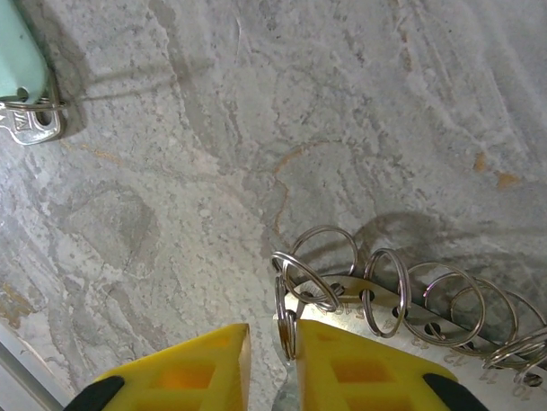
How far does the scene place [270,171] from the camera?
0.099 metres

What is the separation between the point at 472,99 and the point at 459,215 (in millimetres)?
29

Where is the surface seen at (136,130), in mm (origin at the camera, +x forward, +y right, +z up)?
(104, -41, 22)

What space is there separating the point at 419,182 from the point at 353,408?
5.8 centimetres

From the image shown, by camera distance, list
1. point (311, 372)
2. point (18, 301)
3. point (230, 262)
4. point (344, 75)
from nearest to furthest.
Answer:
point (311, 372), point (344, 75), point (230, 262), point (18, 301)

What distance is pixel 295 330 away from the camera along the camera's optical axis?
0.097 m

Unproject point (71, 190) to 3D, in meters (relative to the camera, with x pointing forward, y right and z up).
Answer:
(0.114, -0.067, 0.005)

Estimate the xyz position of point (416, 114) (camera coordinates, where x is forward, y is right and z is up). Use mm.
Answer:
(88, 36, 23)

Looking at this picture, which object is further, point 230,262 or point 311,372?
point 230,262

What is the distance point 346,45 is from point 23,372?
0.175 meters

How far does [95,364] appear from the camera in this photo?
5.25 inches

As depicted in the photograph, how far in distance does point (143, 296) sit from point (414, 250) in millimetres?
89

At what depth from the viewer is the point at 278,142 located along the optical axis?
9.6 centimetres

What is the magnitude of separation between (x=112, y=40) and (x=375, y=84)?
0.074 meters

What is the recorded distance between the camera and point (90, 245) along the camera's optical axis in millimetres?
119

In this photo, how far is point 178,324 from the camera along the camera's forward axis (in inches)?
4.73

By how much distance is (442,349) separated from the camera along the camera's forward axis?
0.102 metres

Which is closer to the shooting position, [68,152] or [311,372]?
[311,372]

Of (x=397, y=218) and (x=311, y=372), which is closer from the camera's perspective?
(x=311, y=372)

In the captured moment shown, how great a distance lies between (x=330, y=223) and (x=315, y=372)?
0.044 meters

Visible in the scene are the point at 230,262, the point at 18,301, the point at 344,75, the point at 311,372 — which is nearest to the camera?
the point at 311,372

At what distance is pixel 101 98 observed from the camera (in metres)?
0.103

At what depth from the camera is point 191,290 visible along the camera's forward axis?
115mm
